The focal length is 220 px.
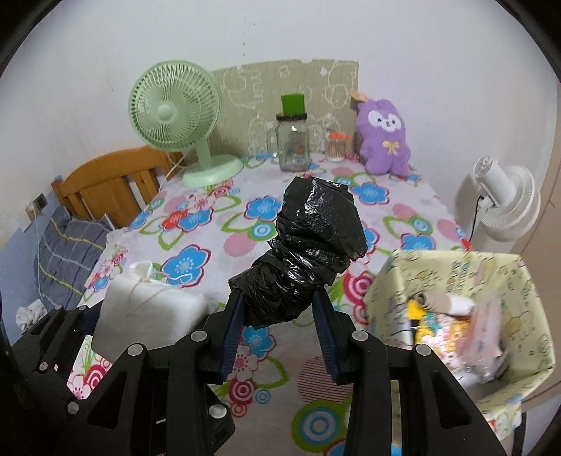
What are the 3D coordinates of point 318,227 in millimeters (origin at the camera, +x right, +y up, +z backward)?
(20, 6, -109)

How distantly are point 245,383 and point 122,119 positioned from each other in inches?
33.43

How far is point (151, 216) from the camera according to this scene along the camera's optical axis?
0.434 meters

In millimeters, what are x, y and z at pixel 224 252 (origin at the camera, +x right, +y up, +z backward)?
(-83, -19, -326)

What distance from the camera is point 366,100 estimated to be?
17.73 inches

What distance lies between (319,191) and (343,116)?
1.772 ft

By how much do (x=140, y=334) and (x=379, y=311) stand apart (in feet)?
0.601

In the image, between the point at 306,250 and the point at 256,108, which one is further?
the point at 256,108

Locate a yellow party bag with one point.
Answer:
(504,276)

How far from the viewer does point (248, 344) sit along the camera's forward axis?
21.7 centimetres

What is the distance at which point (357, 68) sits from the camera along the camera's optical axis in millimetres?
410

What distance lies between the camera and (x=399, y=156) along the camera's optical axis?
1.420ft

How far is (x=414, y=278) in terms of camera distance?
6.76 inches

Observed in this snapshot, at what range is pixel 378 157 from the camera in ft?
1.456

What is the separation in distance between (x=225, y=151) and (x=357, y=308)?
0.591 metres

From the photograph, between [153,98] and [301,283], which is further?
[153,98]

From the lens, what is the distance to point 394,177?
457mm

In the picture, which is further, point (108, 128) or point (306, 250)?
point (108, 128)
